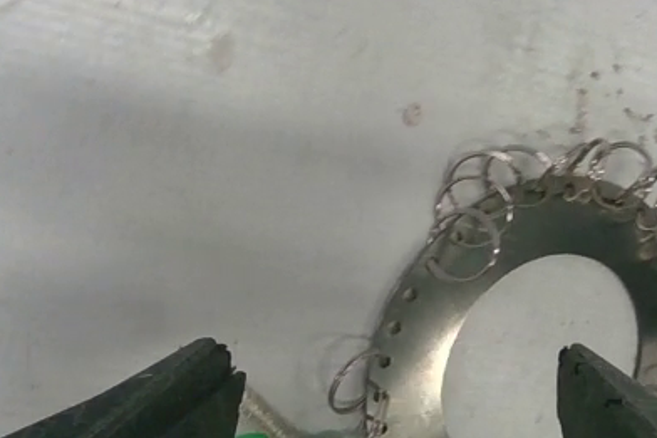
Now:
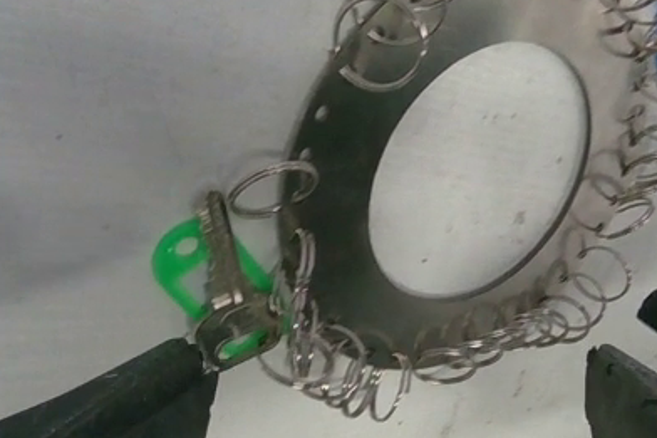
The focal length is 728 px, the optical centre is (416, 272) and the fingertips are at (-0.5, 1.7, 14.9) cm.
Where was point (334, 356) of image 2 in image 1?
out of view
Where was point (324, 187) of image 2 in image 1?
[406, 358]
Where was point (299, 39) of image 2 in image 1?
[391, 243]
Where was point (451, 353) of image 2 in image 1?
out of view
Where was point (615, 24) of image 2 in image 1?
out of view
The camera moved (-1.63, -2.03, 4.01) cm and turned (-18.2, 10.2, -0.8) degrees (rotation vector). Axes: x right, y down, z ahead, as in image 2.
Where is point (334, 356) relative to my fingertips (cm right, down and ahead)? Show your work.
Same point in image 1: out of view, so can't triangulate
Depth ≈ 22.9 cm
Right of the camera = (x - centre x) * depth / focal length = (334 - 416) * 22.9 / 728 = -2.6 cm
Down from the camera = (y - centre y) * depth / focal length = (356 - 272) * 22.9 / 728 = 2.6 cm
Offset = (right, down, depth) - fingertips = (-2.6, 2.6, 22.9) - (-0.5, 1.7, 14.9) = (-2.1, 0.9, 8.0) cm
Between the fingers? no
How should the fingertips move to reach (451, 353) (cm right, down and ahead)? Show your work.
Same point in image 1: out of view, so can't triangulate
Depth ≈ 25.7 cm
Right of the camera = (x - centre x) * depth / focal length = (451 - 416) * 25.7 / 728 = 1.2 cm
Down from the camera = (y - centre y) * depth / focal length = (353 - 272) * 25.7 / 728 = 2.9 cm
Offset = (right, down, depth) - fingertips = (1.2, 2.9, 25.7) - (-0.5, 1.7, 14.9) = (1.7, 1.2, 10.8) cm
Between the fingers? no
